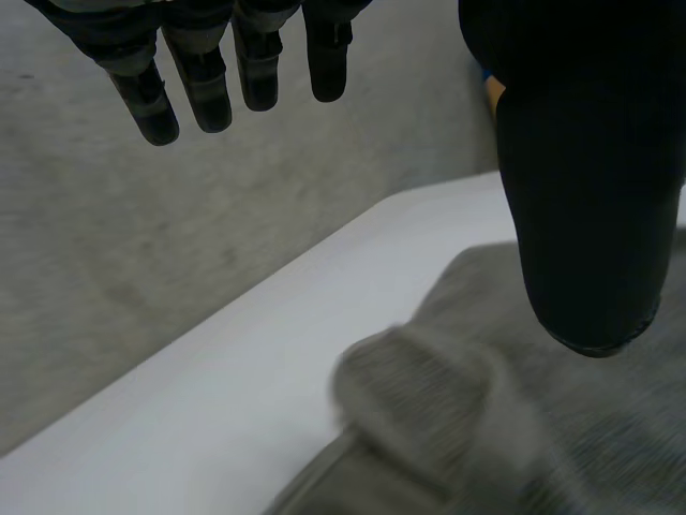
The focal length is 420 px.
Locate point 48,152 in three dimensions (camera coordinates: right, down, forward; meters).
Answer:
(-0.412, -0.151, 0.581)

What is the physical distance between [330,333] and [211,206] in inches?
15.42

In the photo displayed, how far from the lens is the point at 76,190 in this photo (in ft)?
1.972

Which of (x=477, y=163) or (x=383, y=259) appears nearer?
(x=383, y=259)

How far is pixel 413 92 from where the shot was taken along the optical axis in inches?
43.01

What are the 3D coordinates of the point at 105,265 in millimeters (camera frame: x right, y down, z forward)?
(-354, 7, 621)

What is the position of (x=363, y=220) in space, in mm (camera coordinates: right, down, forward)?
(41, -85, 880)

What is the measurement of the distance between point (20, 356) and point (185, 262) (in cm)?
25.3

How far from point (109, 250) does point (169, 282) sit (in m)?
0.101

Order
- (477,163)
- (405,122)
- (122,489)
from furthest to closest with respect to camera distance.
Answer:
1. (477,163)
2. (405,122)
3. (122,489)

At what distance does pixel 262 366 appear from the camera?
45.6cm

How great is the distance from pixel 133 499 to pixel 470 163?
46.11 inches

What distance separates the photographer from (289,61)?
2.794 feet

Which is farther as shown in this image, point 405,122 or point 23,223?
point 405,122

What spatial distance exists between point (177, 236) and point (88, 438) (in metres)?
0.324

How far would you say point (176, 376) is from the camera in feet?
1.756

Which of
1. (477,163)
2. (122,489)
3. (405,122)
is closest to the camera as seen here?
(122,489)

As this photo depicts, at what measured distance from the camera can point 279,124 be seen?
0.828 m

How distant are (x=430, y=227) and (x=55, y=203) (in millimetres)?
538

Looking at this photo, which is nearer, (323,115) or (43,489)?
(43,489)

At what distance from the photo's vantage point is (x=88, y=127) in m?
0.614

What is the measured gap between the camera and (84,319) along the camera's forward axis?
23.58 inches

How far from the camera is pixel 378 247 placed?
0.661 metres
